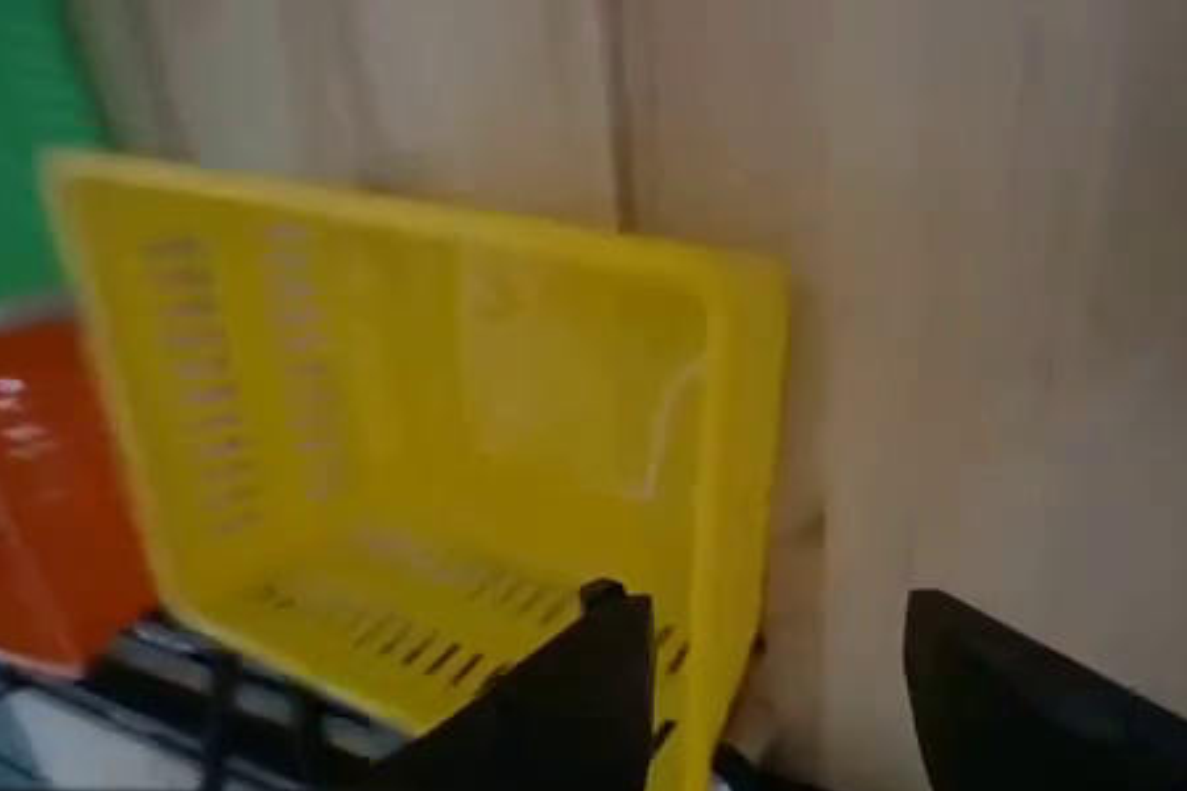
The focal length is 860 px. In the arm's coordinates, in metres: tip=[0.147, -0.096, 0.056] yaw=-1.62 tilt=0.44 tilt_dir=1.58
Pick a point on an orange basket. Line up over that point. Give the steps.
Orange basket: pixel (64, 581)
Going straight down, the gripper lands at: (921, 458)
Gap right in the picture: about -0.247 m
Gap up in the picture: about -0.065 m
Picture right, in the arm's axes = (cos(yaw), sin(yaw)) = (cos(-1.62), sin(-1.62)) = (-0.049, -0.999)
Picture up, in the arm's axes = (-sin(yaw), cos(yaw)) = (0.999, -0.049)
Move = gap right * picture right + gap up * picture up = -0.247 * (-0.049, -0.999) + (-0.065) * (0.999, -0.049) = (-0.053, 0.250) m
Target = tip + move = (0.147, -0.096) + (-0.053, 0.250) = (0.094, 0.154) m
Length of the move = sqrt((-0.053)^2 + 0.250^2) = 0.256 m
Lined up to begin with (within 0.02 m)? 0.256 >= 0.02, so no
